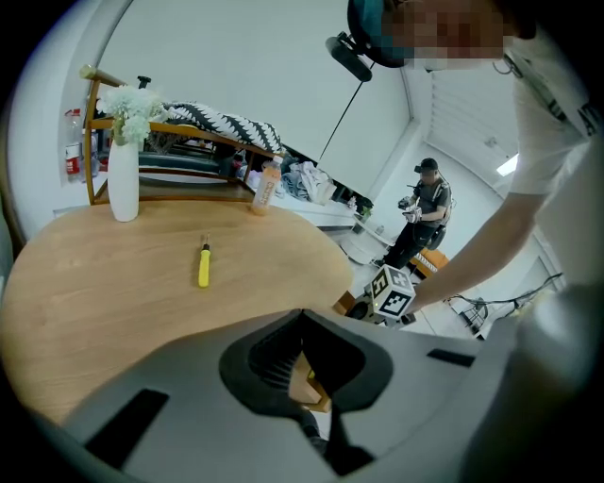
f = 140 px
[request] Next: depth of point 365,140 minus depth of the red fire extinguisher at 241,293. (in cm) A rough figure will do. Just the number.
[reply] can't see any red fire extinguisher
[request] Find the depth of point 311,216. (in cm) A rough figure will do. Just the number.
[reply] 155
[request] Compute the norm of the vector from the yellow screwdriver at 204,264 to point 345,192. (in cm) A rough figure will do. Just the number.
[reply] 242
